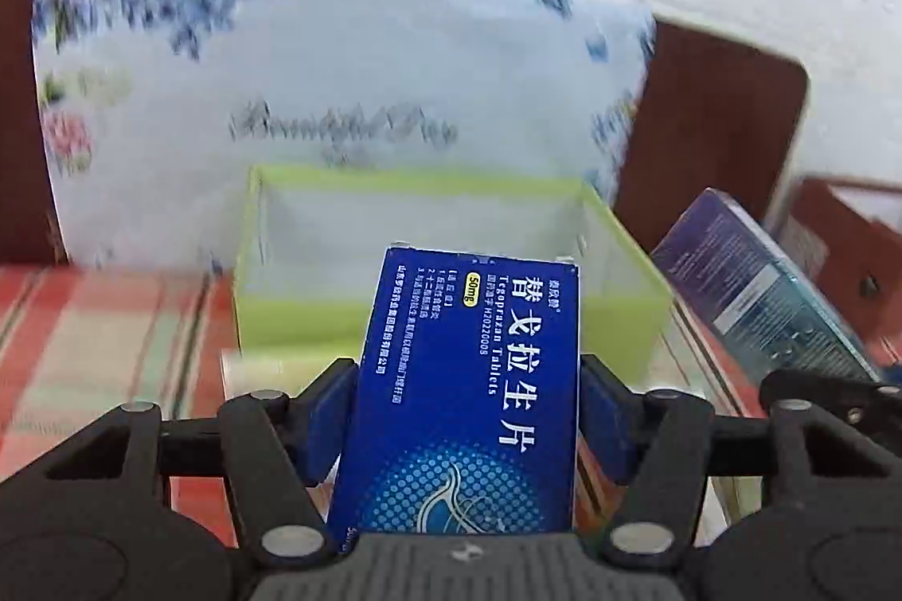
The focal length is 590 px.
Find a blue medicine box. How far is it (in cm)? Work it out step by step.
Location: (462, 420)
Edges: (355, 395), (576, 411)
Size in the image = √((576 − 355)² + (411 − 395)²) = 222 px
Actual size ≈ 5.1 cm
Depth = focal length × actual size / size in the image = 590 × 5.1 / 222 = 13.6 cm
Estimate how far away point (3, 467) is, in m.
0.252
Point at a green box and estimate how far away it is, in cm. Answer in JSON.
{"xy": [321, 229], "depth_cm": 47.1}
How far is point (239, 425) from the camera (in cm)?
9.0
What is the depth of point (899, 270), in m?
0.472
